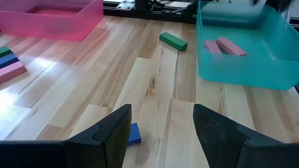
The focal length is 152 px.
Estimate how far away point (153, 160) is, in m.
0.197
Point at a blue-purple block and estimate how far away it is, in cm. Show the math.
Location: (134, 134)
Edge pixels: (134, 144), (137, 123)
Size in pixels = √((137 - 134)² + (144 - 123)²) = 21 px
Real size ≈ 2.8 cm
Depth = focal length · real size / size in pixels = 152 · 2.8 / 21 = 20.3 cm
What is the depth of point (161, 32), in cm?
43.9
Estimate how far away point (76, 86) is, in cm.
28.6
